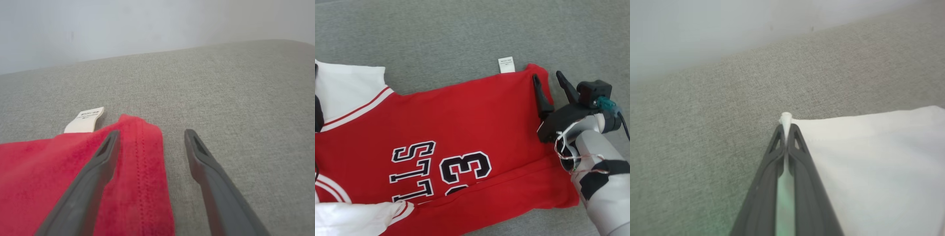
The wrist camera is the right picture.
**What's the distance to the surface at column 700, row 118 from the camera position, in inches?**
Approximately 4.7 in.

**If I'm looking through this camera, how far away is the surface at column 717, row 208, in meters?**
Approximately 0.087 m.

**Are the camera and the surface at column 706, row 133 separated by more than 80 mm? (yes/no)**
Yes.

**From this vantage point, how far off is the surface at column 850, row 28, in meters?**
Approximately 0.210 m.

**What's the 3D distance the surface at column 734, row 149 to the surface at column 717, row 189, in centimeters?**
Approximately 2.7 cm.

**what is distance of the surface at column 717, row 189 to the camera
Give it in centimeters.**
Approximately 9.3 cm.

